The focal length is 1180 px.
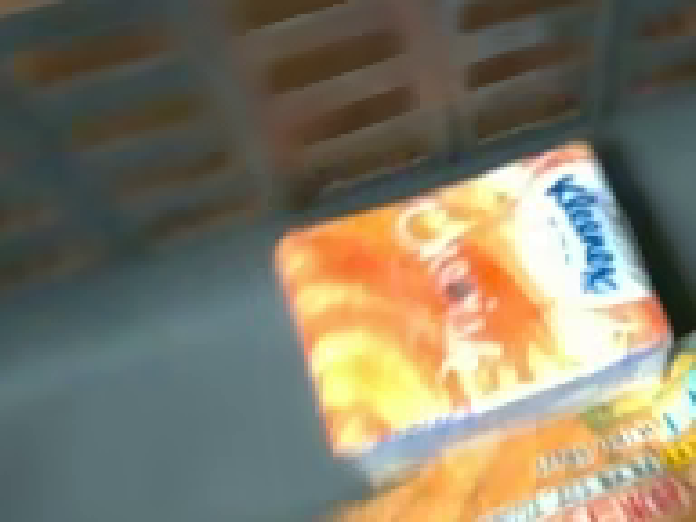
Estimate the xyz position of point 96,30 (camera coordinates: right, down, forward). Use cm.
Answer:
(-3.6, -3.4, 19.4)

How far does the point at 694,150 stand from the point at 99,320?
14.1 centimetres

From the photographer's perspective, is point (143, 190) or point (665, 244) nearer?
point (143, 190)

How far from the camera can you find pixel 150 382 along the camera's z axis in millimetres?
282

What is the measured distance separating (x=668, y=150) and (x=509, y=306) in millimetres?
63

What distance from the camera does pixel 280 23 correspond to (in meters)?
0.20

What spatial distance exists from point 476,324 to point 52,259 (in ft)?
0.29

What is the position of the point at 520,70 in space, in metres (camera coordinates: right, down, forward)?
(0.035, -0.039, 0.241)

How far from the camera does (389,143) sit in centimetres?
25.6

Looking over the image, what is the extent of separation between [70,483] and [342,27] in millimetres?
127

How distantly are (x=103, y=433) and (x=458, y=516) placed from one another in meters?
0.08

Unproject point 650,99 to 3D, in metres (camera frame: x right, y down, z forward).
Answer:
(0.070, -0.038, 0.270)

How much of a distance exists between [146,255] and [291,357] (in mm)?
38

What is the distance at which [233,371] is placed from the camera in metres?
0.28

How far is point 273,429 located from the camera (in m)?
0.28

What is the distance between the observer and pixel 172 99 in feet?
0.72

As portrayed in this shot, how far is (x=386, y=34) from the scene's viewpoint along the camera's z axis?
21.5 cm

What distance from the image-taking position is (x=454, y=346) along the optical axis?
24.4cm

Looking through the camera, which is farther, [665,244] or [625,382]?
[665,244]

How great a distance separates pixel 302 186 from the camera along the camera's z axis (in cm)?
26.4
